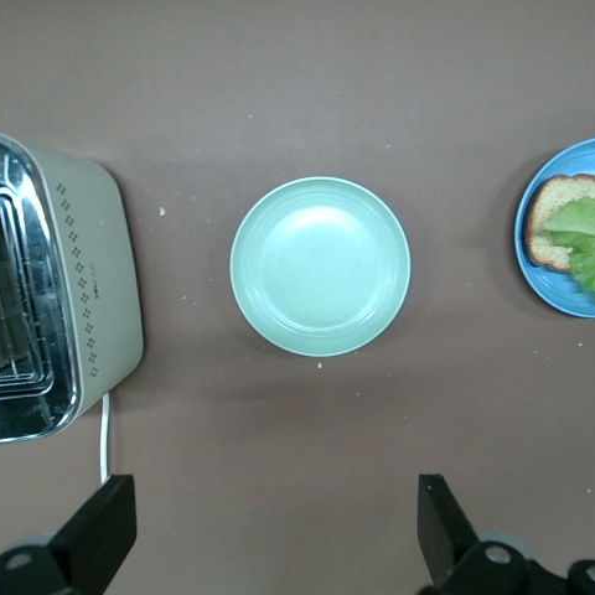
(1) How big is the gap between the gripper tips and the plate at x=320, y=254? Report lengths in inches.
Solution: Around 15.7 inches
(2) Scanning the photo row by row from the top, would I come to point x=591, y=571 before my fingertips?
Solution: No
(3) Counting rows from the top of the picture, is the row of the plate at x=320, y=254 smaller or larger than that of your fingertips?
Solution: Smaller
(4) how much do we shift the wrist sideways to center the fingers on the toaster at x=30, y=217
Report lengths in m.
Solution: 0.203 meters to the left
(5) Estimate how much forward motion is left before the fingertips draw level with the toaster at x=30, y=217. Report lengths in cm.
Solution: Around 21.0 centimeters
